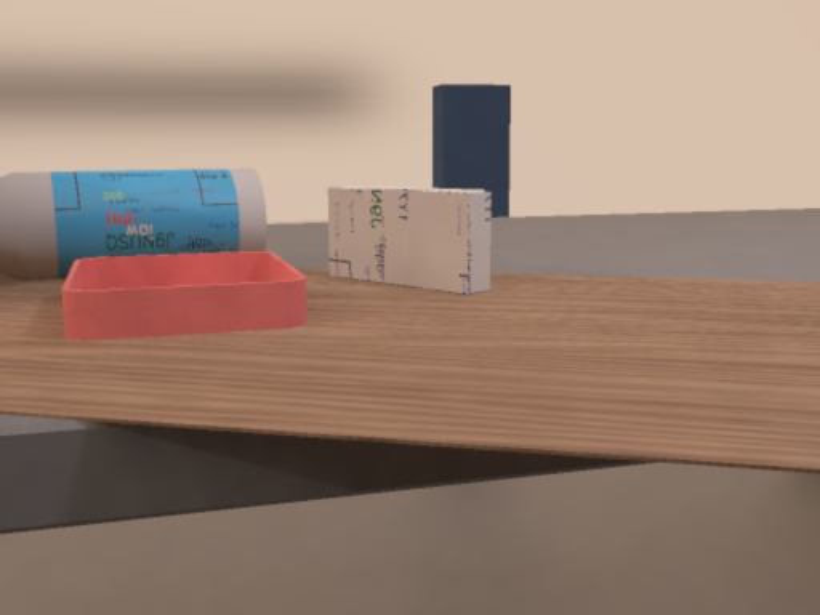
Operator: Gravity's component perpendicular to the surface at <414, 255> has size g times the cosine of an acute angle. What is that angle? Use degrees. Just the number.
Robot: 90
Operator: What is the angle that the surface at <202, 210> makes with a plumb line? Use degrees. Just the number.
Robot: 14
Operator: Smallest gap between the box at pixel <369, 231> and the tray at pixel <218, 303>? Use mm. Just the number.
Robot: 48
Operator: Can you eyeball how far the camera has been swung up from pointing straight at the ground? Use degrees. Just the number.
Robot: 80
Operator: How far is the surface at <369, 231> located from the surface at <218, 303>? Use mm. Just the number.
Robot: 138
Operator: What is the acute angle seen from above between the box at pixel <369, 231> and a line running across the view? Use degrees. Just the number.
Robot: 44
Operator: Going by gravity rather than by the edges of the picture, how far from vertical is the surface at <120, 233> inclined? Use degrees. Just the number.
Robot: 7
